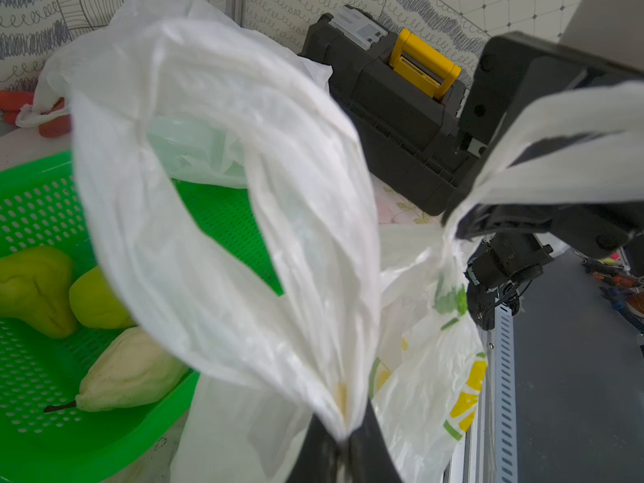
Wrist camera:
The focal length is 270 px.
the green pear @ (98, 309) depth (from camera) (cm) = 25.5
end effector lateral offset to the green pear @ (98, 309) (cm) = 23.1 to the left
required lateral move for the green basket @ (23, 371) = left
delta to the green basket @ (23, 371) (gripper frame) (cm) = 27.9 to the left, 11.8 down, 9.8 forward
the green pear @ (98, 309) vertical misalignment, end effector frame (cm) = 8.6 down
